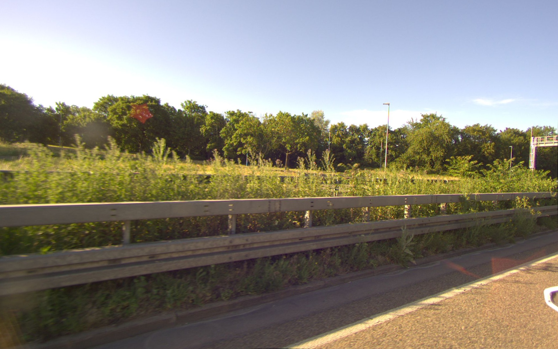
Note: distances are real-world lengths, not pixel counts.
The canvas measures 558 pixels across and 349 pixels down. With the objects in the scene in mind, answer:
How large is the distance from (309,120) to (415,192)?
222ft

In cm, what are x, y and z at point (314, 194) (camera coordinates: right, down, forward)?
(56, 29, 478)

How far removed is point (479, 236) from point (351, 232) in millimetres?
4129

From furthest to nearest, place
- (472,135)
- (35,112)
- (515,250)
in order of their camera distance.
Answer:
(472,135) → (35,112) → (515,250)

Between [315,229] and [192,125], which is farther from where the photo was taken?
[192,125]

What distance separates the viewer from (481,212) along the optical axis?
6942 mm

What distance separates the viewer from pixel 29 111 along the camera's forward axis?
53.6 metres

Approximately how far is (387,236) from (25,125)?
221 feet

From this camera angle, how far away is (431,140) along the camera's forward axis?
79.7m

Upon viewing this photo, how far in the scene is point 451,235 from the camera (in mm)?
6123

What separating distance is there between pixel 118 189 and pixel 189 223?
115 cm

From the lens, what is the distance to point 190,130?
6413 cm

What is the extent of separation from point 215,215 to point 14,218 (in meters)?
2.13

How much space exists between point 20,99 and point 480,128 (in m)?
108

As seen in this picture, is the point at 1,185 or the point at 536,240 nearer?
the point at 1,185

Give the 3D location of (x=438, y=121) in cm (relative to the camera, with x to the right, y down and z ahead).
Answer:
(4305, -1456, 7804)

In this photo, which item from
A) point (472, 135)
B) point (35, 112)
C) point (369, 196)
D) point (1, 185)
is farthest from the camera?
point (472, 135)

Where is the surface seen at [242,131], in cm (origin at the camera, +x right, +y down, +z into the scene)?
(-792, -887, 5819)

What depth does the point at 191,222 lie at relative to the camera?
4.43 meters

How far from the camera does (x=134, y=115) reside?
61.1 metres

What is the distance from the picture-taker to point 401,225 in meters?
5.13

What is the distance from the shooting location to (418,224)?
5709mm

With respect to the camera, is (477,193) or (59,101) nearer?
(477,193)
